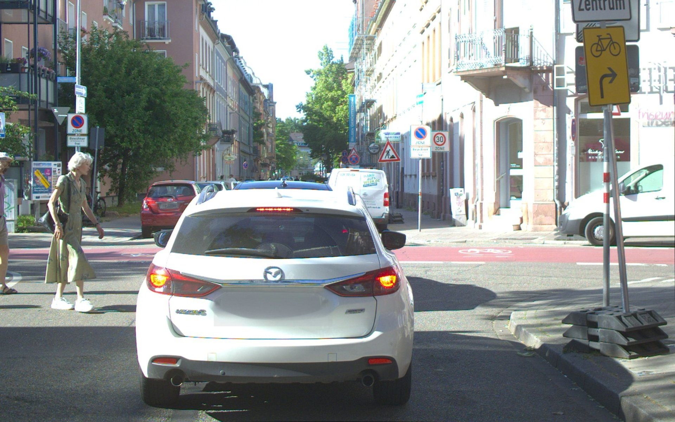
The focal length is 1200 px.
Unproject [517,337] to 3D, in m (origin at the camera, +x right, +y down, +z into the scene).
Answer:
(1.80, 1.28, 11.88)

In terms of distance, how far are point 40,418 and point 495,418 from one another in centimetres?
295

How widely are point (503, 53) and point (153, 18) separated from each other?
1643 inches

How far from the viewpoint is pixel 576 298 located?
1480 cm

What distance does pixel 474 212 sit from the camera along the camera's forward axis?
36025 mm

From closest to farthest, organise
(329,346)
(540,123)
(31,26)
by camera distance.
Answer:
(329,346), (540,123), (31,26)

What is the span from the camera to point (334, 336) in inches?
285

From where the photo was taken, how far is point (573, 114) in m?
31.0

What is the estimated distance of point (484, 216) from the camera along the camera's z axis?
35.3m

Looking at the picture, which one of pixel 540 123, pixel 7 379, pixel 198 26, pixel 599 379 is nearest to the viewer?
pixel 599 379

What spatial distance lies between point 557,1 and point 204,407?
2482 cm

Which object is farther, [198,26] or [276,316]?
[198,26]

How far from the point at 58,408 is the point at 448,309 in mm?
6701

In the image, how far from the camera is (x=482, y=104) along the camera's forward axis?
116ft

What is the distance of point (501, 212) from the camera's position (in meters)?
32.7

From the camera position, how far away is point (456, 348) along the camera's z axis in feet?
36.2

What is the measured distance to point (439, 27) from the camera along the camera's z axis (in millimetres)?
47879

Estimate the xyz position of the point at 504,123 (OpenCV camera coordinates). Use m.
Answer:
(4.58, -2.24, 32.56)

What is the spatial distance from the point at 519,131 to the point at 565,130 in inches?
74.4

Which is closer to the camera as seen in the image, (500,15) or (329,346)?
(329,346)

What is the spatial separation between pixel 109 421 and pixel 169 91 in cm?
3785

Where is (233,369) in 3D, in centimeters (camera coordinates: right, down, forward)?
(-61, 97, 721)

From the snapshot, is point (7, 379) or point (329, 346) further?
point (7, 379)
